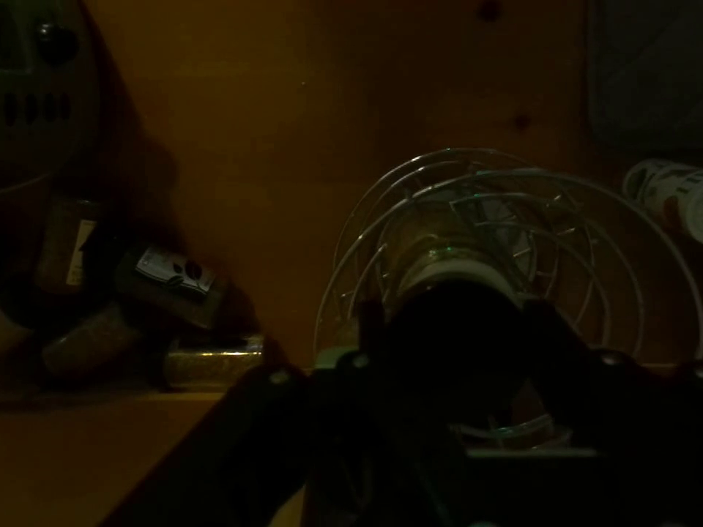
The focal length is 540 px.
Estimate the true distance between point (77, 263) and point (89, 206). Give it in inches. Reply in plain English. Measured point to point, point (77, 263) and point (89, 206) are 1.7 in apart.
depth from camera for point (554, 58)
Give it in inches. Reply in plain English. The range from the camera to point (554, 58) is 14.4 in.
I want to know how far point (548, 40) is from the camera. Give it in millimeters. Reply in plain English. Relative to the camera, point (548, 40) sits at a depth of 363 mm.
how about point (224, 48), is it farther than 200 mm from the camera yes
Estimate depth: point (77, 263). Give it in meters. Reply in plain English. In camera coordinates, point (77, 263) has a depth of 0.385 m.
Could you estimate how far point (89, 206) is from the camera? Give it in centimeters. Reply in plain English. Seen from the camera, point (89, 206) lies at a depth of 37.5 cm.
